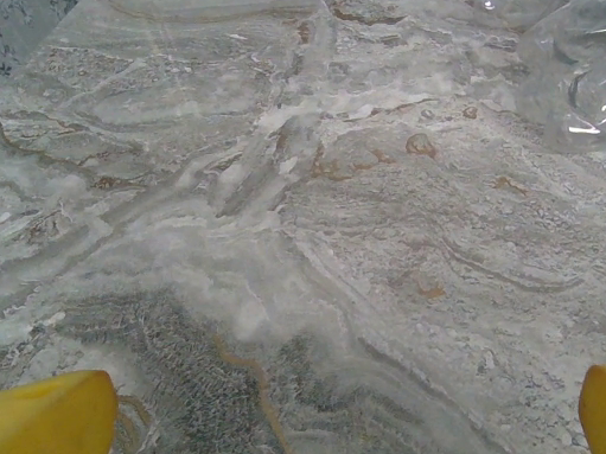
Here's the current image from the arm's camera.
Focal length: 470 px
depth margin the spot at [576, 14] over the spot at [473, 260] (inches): 2.7
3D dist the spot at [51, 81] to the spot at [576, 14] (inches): 11.6
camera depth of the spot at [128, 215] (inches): 8.0
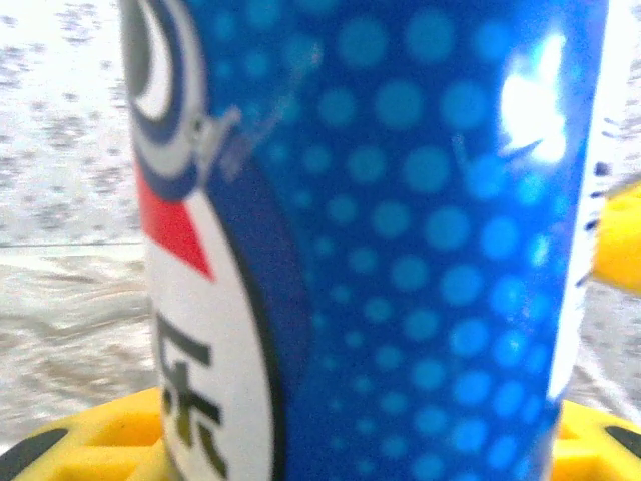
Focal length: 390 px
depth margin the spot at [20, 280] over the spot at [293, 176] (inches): 16.9
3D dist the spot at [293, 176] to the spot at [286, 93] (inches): 0.4
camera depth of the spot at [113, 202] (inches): 22.5
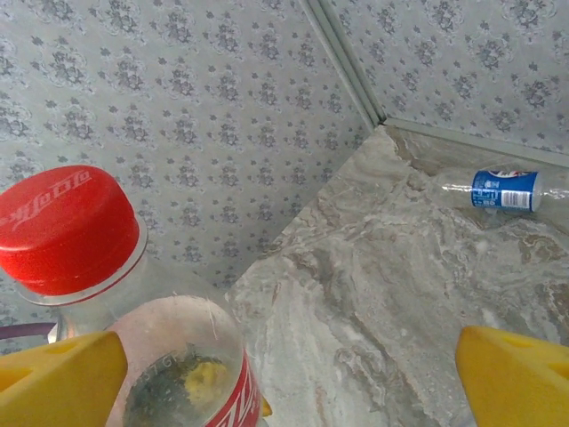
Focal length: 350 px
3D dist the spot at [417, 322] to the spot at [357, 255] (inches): 6.4
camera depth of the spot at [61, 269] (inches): 3.8
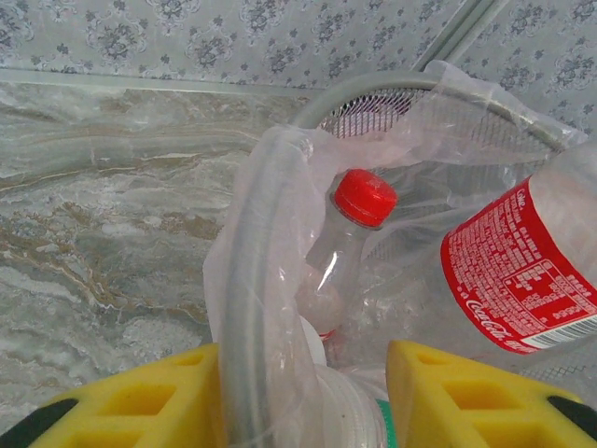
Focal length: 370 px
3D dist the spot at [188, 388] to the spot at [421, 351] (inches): 2.0
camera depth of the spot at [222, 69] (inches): 21.1
